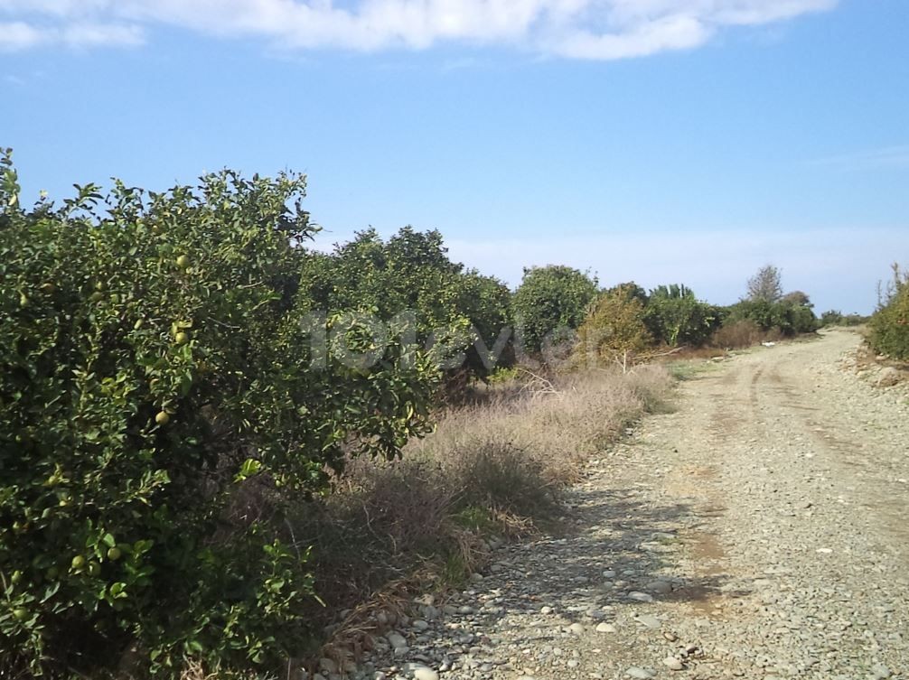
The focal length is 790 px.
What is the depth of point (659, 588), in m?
5.246
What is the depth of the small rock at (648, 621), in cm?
466.4
